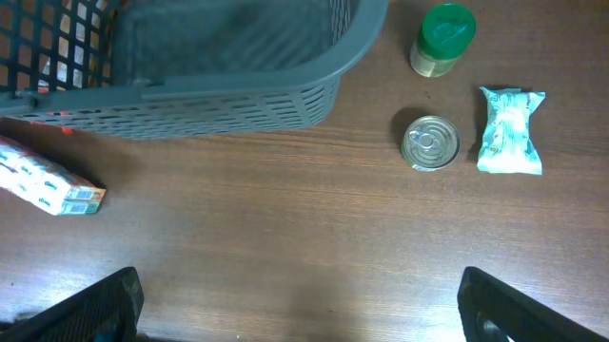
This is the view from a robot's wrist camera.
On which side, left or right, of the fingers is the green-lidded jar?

Right.

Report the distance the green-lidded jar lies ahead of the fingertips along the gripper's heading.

About 356 mm.

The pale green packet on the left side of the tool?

No.

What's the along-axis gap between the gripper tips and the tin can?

About 336 mm.

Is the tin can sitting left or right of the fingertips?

Right.

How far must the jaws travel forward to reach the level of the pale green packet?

About 333 mm.

